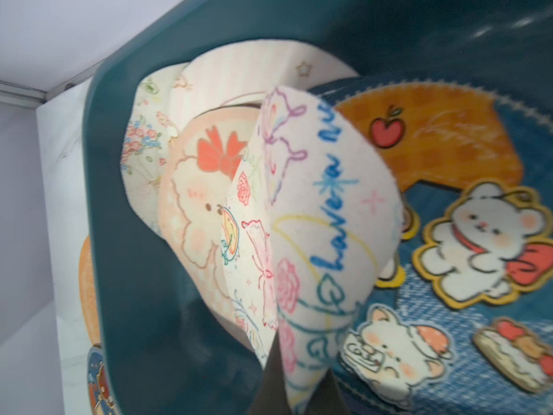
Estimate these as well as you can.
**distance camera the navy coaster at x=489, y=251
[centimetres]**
10.0cm

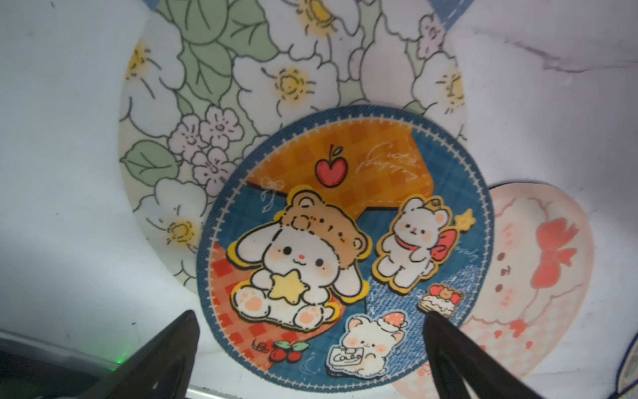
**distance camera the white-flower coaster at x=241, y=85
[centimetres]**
9.8cm

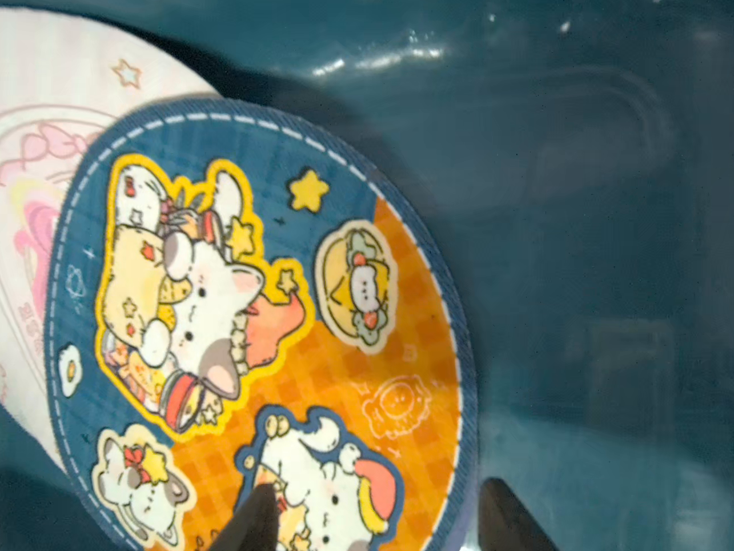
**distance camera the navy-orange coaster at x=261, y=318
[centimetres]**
12.6cm

